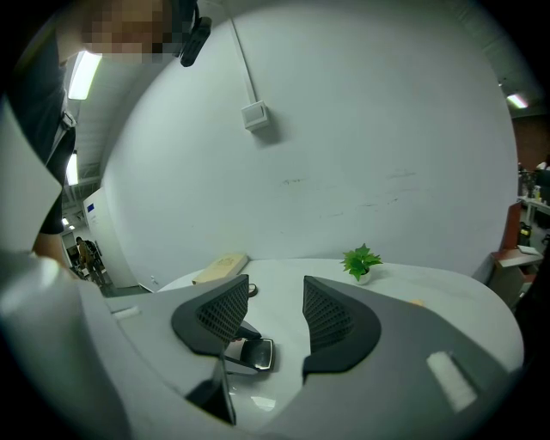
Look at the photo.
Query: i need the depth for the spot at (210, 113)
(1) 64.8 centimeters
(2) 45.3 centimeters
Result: (2)
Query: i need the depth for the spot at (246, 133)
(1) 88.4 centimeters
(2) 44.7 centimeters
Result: (2)
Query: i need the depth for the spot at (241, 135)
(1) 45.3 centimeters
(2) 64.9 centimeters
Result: (1)
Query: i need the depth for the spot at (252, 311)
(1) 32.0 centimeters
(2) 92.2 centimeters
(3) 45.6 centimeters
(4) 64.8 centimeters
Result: (1)
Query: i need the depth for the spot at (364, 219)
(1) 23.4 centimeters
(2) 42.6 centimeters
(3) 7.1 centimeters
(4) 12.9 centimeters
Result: (2)
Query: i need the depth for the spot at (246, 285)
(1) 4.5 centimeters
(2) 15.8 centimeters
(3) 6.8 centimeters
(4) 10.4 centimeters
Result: (4)
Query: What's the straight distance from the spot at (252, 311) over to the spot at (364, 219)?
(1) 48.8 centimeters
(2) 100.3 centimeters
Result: (1)
